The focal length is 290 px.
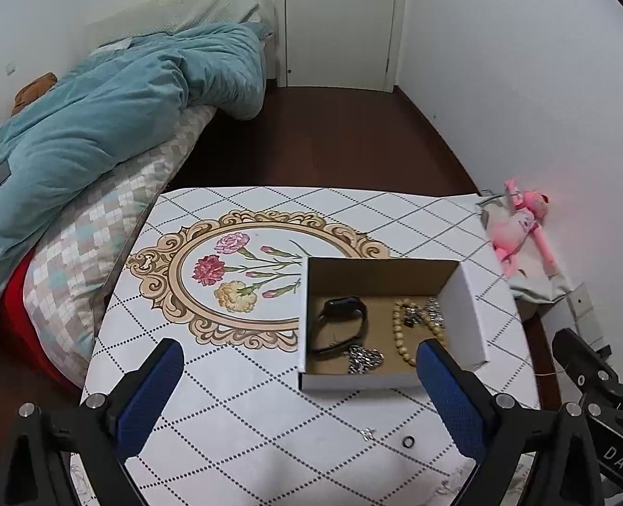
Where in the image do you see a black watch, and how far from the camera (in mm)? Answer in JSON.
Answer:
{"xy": [337, 325], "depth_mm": 306}

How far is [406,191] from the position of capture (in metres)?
1.171

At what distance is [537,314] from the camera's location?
0.699 m

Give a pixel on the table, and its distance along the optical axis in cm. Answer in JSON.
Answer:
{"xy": [226, 406], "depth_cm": 24.4}

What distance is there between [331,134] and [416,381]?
1.428 metres

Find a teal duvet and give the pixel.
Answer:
[64,128]

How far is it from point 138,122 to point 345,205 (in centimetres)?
40.9

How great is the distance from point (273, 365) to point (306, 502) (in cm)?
14.9

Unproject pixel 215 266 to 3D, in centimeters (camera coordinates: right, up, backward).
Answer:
(-12.3, -1.8, -35.1)

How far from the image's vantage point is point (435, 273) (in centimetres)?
30.0

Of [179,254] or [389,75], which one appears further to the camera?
[389,75]

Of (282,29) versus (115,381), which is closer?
(115,381)

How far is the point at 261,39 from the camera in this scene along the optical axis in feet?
4.397

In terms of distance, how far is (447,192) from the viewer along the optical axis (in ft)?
3.923

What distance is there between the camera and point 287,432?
0.234 metres

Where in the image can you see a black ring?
(408, 442)

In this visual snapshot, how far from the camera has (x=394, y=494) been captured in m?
0.191

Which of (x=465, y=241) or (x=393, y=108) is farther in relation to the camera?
(x=393, y=108)

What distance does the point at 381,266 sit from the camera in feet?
0.951

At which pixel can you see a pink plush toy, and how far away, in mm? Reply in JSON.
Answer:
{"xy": [523, 226], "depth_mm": 677}

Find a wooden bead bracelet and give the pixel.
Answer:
(400, 335)

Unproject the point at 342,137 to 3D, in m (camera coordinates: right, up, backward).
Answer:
(0.170, 0.616, -1.433)

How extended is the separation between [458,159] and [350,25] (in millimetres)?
1275
